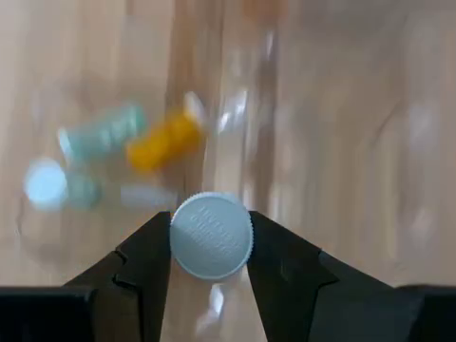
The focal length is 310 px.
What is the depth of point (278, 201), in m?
0.237
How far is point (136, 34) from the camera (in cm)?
27.1
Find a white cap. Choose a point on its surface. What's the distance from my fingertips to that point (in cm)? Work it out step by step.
Where the fingertips would meet: pixel (212, 227), depth ≈ 11.0 cm
White cap: pixel (212, 227), depth ≈ 9.5 cm
Ahead = object depth - fingertip depth = 9.5 - 11.0 = -1.5 cm
Right of the fingertips ≈ -0.1 cm
Down from the fingertips ≈ -0.2 cm
Total distance = sqrt(ahead^2 + right^2 + down^2) = sqrt((-1.5)^2 + (-0.1)^2 + (-0.2)^2) = 1.5 cm
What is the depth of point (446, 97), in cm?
24.0
